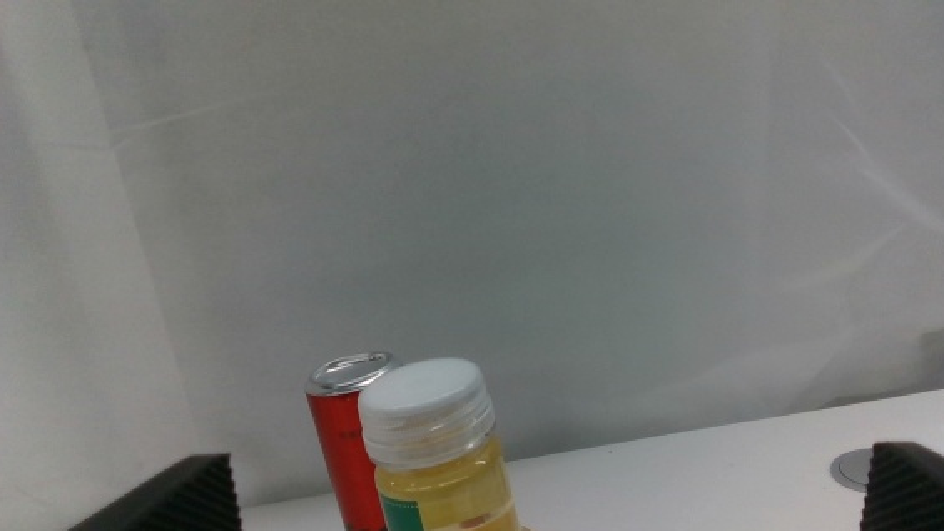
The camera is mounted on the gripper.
If the gripper visits the can at (x=350, y=451) and then comes home, is the homeward part of the trip rightward as seen from the wrist camera?
[1] yes [2] no
=> [1] yes
If a portrait-mode effect kept the foreground crisp and blurred the background, which of the can at (x=350, y=451) or the yellow bottle at (x=453, y=493) would end up sharper?
[1] the can [2] the yellow bottle
=> [2] the yellow bottle
First claim: the yellow bottle at (x=453, y=493) is nearer the camera than the can at (x=350, y=451). Second claim: the can at (x=350, y=451) is nearer the camera than the yellow bottle at (x=453, y=493). Which is true, the first claim or the second claim?
[1] the second claim [2] the first claim
=> [2] the first claim
